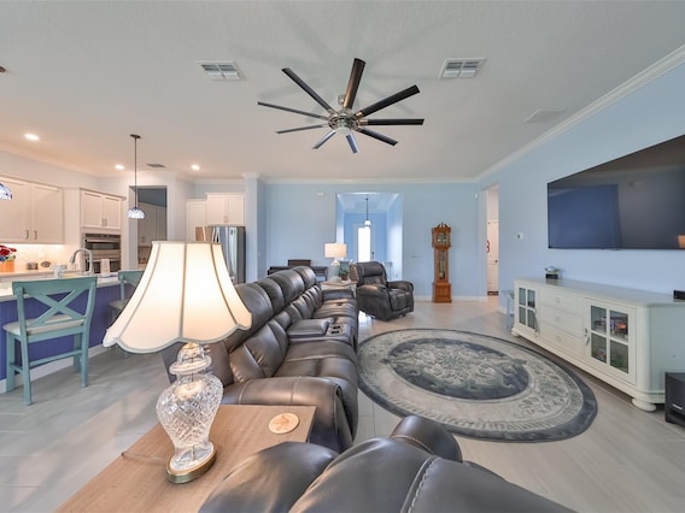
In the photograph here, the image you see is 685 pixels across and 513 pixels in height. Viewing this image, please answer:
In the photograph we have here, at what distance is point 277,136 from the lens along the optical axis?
12.6ft

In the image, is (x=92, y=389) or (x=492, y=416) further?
(x=92, y=389)

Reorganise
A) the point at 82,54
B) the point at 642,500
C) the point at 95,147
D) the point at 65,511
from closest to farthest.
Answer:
the point at 65,511
the point at 642,500
the point at 82,54
the point at 95,147

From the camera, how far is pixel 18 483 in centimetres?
152

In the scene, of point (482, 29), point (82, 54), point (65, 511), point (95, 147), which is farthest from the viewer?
point (95, 147)

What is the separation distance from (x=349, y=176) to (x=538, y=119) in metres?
3.50

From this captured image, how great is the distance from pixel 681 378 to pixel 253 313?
9.44 ft

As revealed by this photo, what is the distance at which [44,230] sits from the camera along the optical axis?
15.3 ft

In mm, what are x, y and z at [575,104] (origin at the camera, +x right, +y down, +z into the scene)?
(2553, -1660, 2805)

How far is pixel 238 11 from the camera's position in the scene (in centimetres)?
187

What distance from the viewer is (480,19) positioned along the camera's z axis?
1.83 m

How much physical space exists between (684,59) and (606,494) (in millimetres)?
3210

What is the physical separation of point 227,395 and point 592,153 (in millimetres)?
4158

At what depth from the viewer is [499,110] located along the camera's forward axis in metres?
2.97

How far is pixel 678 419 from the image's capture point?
1.70 metres

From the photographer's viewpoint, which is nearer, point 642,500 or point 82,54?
point 642,500

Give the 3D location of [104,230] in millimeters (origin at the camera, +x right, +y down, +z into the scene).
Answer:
(-4399, -480, 5311)

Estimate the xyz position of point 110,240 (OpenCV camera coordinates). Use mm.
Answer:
(-4354, -305, 5387)

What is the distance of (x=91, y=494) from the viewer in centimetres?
69

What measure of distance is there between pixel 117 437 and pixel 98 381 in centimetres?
104

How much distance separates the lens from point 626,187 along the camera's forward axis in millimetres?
2423

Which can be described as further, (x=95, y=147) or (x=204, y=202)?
(x=204, y=202)

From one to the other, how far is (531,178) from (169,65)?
4.69 meters
